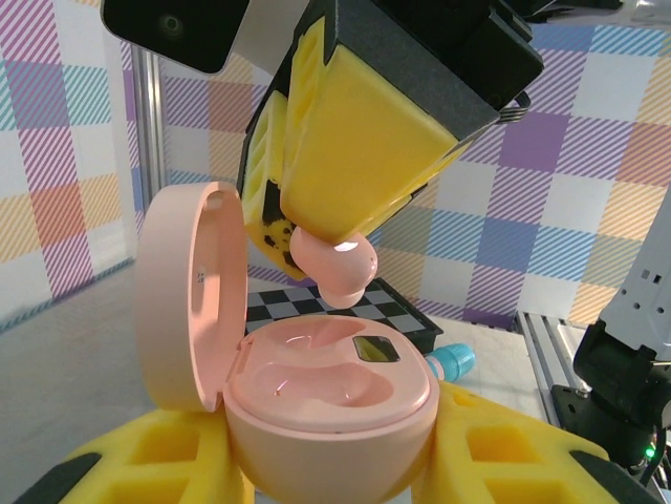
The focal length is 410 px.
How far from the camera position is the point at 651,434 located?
15.64 inches

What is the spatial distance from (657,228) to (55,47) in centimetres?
78.3

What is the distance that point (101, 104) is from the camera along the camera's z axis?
695 millimetres

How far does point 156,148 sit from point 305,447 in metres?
0.85

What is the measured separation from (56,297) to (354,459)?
2.485ft

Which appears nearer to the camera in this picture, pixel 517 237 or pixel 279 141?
pixel 279 141

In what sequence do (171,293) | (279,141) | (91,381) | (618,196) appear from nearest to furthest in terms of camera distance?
(171,293) < (279,141) < (91,381) < (618,196)

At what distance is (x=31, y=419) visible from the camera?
1.388 ft

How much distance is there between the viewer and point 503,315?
752 mm

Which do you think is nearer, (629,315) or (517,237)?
(629,315)

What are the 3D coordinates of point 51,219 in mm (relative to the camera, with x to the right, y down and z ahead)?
(-436, -52, 640)

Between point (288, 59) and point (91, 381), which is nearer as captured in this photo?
point (288, 59)

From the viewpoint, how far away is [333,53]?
84 mm

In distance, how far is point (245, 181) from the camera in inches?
4.93

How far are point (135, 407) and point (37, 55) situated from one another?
50.5cm

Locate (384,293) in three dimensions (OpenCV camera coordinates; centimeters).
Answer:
(8.9, 6.5, 67.0)

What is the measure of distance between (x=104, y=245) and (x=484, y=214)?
27.00 inches

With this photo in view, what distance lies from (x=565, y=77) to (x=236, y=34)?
2.065ft

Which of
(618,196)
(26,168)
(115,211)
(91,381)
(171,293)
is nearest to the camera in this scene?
(171,293)

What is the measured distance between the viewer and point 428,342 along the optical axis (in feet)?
1.88

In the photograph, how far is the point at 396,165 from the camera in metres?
0.09

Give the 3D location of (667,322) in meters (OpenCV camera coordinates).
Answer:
(0.289, 0.059, 0.348)

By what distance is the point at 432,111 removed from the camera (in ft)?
0.29
